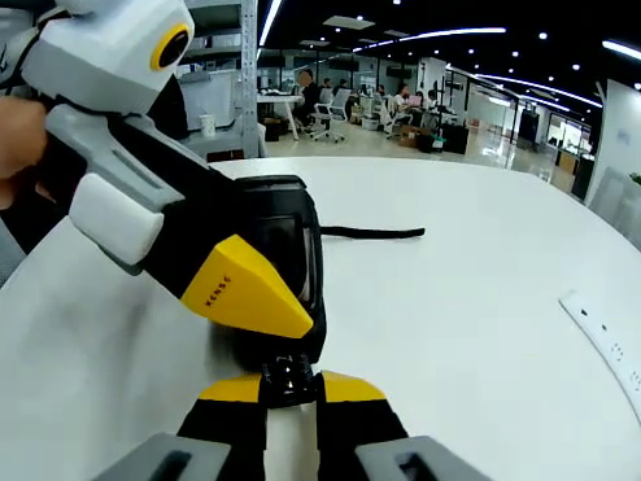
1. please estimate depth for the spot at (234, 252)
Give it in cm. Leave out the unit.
9.3
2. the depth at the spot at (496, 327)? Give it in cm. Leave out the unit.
16.8
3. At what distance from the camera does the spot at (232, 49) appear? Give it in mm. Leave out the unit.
1576
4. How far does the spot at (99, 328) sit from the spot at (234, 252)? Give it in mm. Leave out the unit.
142
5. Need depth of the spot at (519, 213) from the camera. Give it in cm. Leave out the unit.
36.7
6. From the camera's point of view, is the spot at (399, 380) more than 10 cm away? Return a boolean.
True
